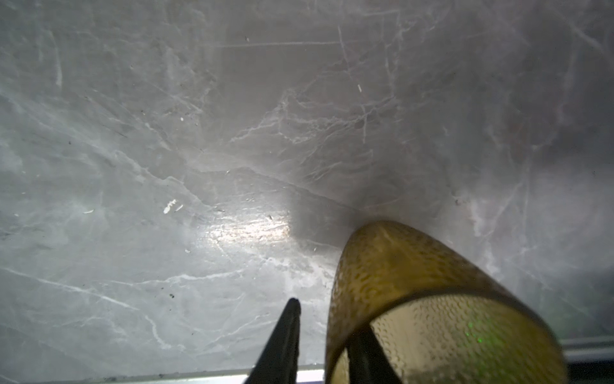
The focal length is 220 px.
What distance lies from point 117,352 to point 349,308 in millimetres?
199

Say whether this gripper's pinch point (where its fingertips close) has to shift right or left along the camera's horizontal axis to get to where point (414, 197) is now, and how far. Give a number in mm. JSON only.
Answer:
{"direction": "right", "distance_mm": 59}

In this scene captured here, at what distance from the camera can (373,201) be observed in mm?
135

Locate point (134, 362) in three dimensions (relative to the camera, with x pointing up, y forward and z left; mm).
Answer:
(-127, 164, 143)

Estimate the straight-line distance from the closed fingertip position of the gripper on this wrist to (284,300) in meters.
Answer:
0.07

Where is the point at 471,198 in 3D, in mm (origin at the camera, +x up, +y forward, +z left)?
(-8, 134, -93)

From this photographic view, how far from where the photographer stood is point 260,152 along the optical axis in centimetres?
13.0

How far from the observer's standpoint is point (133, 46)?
0.12 metres

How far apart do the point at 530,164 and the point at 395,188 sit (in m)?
0.08

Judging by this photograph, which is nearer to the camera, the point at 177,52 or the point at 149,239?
the point at 177,52

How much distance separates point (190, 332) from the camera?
158 mm

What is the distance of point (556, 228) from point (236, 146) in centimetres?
20.7

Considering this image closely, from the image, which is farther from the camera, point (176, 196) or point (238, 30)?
point (176, 196)

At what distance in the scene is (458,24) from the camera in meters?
0.11

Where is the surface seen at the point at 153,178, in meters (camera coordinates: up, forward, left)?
(0.004, 0.134, 0.105)

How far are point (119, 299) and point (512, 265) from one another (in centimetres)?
27.1

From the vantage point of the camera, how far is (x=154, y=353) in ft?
0.53

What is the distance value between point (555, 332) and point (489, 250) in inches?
3.28

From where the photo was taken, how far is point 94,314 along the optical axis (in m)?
0.16

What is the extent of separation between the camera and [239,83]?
122 mm

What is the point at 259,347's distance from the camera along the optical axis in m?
0.16

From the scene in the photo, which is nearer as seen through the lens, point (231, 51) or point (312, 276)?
point (231, 51)

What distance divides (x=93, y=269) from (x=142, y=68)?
0.13 m

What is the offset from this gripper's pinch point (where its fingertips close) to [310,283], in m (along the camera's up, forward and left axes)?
(-0.013, 0.054, 0.006)

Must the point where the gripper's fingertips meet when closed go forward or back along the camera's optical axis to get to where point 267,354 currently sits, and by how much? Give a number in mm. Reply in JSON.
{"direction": "back", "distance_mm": 32}
